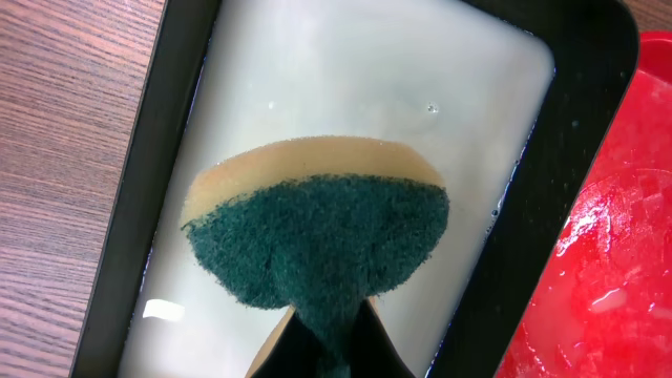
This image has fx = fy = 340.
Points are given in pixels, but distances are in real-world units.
**Question:** The spot at (423, 135) is how far from the spot at (65, 236)?
**Answer:** 18.7 cm.

**Question:** Which lies at the greater depth: the spot at (280, 268) or the spot at (423, 135)?
**Answer:** The spot at (423, 135).

**Question:** I want to know how far the spot at (65, 236) is from the camera.
**Answer:** 16.7 cm.

**Question:** In this picture, how far from the camera is the spot at (251, 138)?
**Answer:** 16.7 cm.

**Question:** If I'm looking through this camera, how far away is the spot at (127, 27)?
**Answer:** 15.3 cm.

**Question:** Depth reading at the spot at (193, 164)?
**Answer:** 16.6 cm.

**Question:** What's the as-the-crow-flies distance from the spot at (251, 138) to the spot at (127, 27)?
**Answer:** 7.3 cm.

